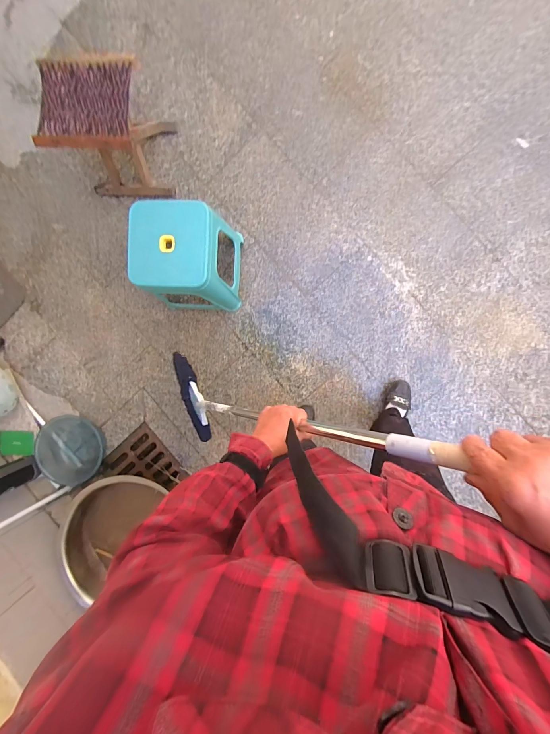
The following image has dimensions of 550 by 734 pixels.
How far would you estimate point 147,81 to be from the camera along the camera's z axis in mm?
1196

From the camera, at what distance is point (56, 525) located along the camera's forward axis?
1239mm

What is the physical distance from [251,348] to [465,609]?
1076 millimetres

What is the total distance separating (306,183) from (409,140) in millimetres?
400

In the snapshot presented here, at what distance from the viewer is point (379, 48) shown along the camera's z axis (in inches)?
42.96

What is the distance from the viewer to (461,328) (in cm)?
113.5

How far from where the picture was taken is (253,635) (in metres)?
0.159

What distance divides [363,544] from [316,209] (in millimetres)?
1195

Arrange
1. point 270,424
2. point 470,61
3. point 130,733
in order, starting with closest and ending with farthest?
point 130,733, point 270,424, point 470,61

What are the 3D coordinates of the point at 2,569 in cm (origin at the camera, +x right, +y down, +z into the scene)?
(-95.3, 70.7, 104.6)

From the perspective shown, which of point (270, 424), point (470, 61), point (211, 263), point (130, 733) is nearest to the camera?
point (130, 733)

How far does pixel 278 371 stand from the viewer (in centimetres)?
120.1

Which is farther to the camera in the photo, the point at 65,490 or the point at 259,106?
the point at 65,490

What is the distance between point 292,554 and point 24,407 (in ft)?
4.843

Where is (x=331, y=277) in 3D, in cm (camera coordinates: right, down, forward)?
(21.9, -34.8, 116.6)

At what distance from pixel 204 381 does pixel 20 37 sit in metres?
1.584

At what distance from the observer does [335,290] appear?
116.7 centimetres

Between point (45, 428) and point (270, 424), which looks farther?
point (45, 428)

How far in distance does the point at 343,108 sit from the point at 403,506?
1.391m

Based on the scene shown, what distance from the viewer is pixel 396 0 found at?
107.8 cm

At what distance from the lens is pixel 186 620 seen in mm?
165

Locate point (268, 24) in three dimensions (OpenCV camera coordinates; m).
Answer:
(-0.023, -1.283, 1.120)

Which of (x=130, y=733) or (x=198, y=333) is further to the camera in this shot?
(x=198, y=333)
